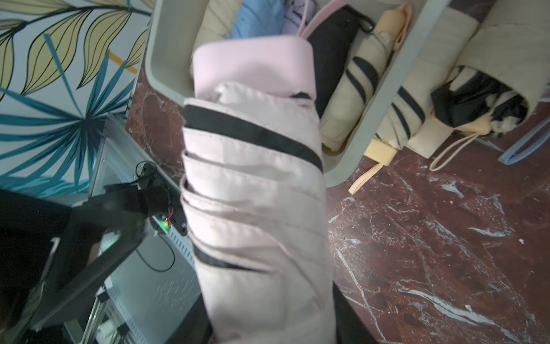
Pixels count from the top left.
Operator: Please tell me the depth of the black umbrella located at (333, 44) as seen from the camera. Use a full sentence.
Robot: From the lens, the black umbrella located at (333, 44) is about 10.0 inches away.
Operator: What distance separates the point at (422, 83) from the camera? Use a full sentence.
Robot: Relative to the camera, the point at (422, 83) sits at a depth of 8.6 inches.
Operator: How far is the black umbrella located at (333, 44) away from the bench located at (446, 237)? Use a full sentence.
Robot: In the real scene, the black umbrella located at (333, 44) and the bench located at (446, 237) are separated by 11.1 inches, point to point.
Operator: Depth of the cream umbrella located at (354, 98) from the viewer? Use a full sentence.
Robot: The estimated depth of the cream umbrella located at (354, 98) from the camera is 9.1 inches.
Operator: What distance separates the point at (120, 49) from the camera? Use a full sentence.
Robot: The camera sees the point at (120, 49) at a depth of 19.9 inches.
Operator: Is the point at (419, 61) further away from the camera than the point at (375, 201)?
Robot: No.
